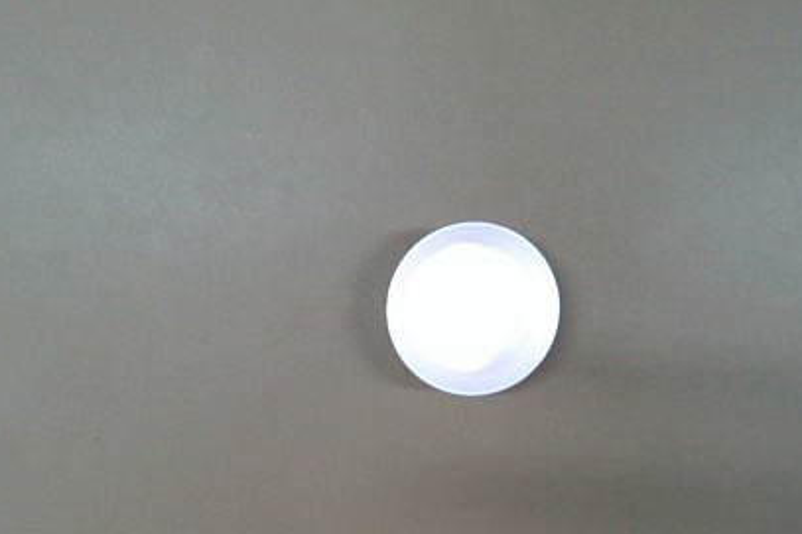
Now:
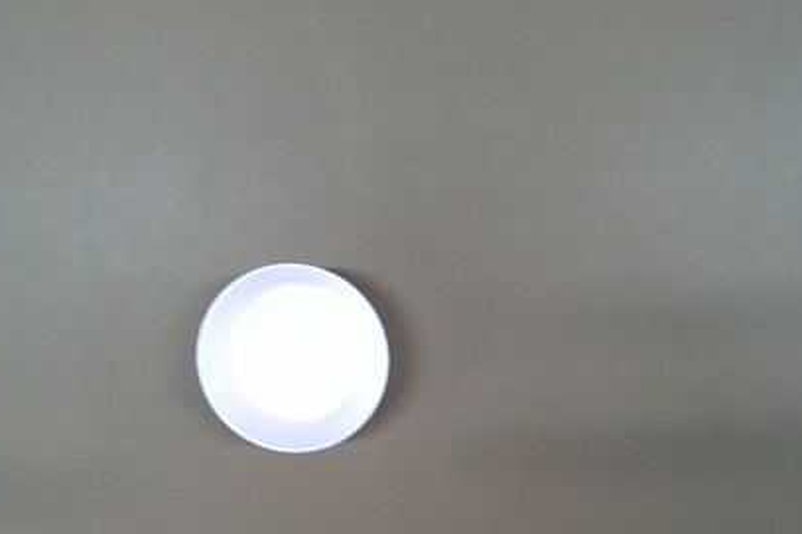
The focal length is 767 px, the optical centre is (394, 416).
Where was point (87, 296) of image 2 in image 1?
[281, 233]
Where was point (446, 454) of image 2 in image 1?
[586, 415]
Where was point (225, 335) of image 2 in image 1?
[408, 283]
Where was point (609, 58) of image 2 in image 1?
[785, 73]
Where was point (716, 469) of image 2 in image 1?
out of view
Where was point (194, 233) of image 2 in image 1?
[387, 187]
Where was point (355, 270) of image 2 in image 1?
[529, 238]
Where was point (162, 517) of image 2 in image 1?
[317, 445]
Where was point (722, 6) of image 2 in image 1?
out of view
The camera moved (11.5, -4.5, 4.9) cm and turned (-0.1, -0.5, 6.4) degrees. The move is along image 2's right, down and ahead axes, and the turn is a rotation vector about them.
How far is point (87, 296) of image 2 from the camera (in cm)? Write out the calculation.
Same point in image 1: (281, 233)
Lens distortion: small
Corrected for the turn = (281, 233) rotated by (0.1, 0.5, -6.4) degrees = (268, 245)
Disparity in x = 268 - 87 = 181 px
Pixels from centre = 268 - 394 = -126 px
Depth = (focal length · move right - pixels from centre · move ahead) / disparity = (767 · 11.5 - (-126) · 4.9) / 181 = (8820.5 - (-617.4)) / 181 = 9437.9 / 181 = 52.1 cm
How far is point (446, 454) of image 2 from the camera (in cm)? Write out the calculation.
Same point in image 1: (586, 415)
Lens distortion: small
Corrected for the turn = (586, 415) rotated by (0.1, 0.5, -6.4) degrees = (592, 392)
Disparity in x = 592 - 446 = 146 px
Pixels from centre = 592 - 394 = 198 px
Depth = (focal length · move right - pixels from centre · move ahead) / disparity = (767 · 11.5 - 198 · 4.9) / 146 = (8820.5 - 970.2) / 146 = 7850.3 / 146 = 53.8 cm
